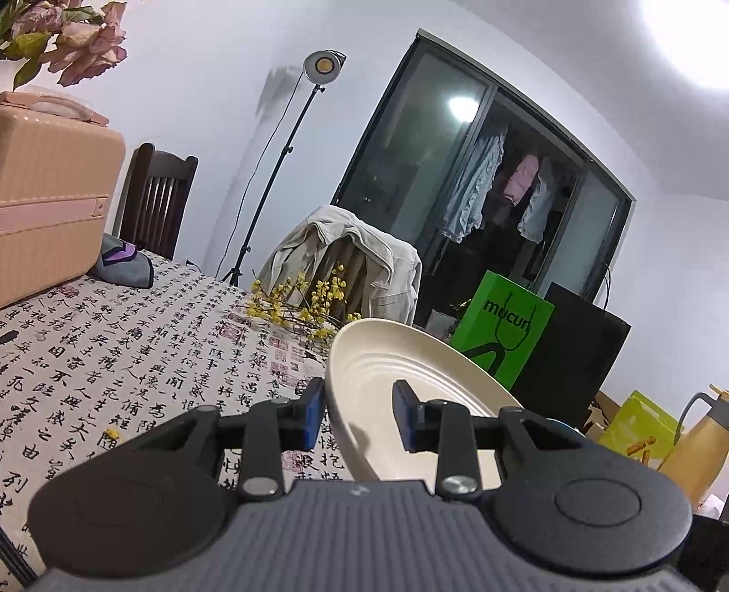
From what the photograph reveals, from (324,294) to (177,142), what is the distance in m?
0.759

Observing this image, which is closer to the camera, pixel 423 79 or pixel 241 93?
pixel 241 93

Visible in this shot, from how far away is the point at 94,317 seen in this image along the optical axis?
36.1 cm

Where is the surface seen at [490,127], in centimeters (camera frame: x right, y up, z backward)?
(113.6, 154.4, -254.7)

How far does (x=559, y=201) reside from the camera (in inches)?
113.53

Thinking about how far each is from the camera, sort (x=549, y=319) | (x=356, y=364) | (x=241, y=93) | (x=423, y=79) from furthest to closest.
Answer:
(x=423, y=79) → (x=241, y=93) → (x=549, y=319) → (x=356, y=364)

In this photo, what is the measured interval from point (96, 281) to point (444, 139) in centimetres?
220.9

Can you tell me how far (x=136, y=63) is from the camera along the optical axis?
1.517ft

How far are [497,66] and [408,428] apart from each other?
261.8 centimetres

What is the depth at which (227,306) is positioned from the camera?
623 mm

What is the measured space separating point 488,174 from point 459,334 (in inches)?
93.12

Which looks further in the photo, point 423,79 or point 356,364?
point 423,79

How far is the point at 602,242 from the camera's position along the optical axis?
2483 mm

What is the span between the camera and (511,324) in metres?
0.726

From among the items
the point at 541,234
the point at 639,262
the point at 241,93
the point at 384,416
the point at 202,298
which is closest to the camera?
the point at 384,416

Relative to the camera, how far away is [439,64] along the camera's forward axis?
74.29 inches

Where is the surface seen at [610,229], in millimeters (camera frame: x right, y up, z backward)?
(2284, 673, -2452)

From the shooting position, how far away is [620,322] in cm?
67.4

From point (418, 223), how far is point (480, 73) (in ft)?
4.039

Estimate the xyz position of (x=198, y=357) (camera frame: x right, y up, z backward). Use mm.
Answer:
(-222, -74, -423)

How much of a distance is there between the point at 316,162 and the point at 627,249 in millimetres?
2803

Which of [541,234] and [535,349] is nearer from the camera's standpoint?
[535,349]

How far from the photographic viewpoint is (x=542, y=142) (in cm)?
241.9
